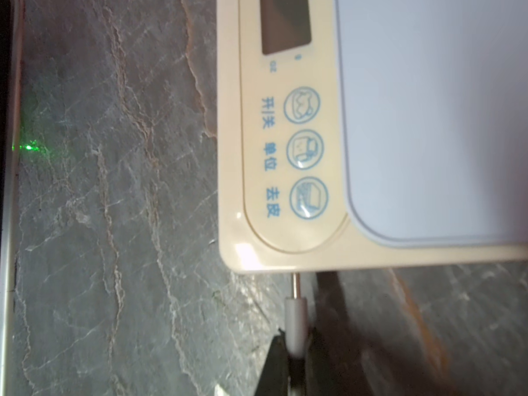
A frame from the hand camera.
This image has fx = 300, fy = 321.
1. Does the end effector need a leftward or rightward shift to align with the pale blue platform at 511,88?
Right
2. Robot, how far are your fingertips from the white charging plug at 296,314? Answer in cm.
Approx. 1.6 cm
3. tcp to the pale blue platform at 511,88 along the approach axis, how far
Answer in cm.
Approx. 1.1 cm
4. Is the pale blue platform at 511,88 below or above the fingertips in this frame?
Above
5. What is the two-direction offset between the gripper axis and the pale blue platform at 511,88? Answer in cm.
Right: 5.3 cm, up: 7.6 cm
